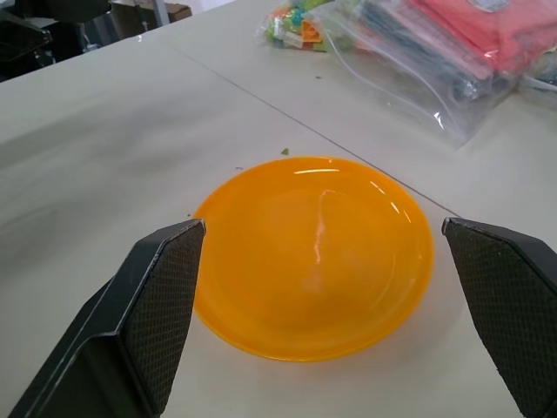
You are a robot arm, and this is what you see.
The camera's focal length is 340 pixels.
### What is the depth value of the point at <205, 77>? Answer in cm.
55.9 centimeters.

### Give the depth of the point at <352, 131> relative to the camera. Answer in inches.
16.4 inches.

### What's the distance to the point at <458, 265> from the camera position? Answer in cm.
9.6 centimeters.

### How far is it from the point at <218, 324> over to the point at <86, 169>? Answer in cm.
29.2 centimeters.

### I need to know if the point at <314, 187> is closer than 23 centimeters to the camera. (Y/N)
N.

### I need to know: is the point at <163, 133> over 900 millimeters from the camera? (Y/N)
N.

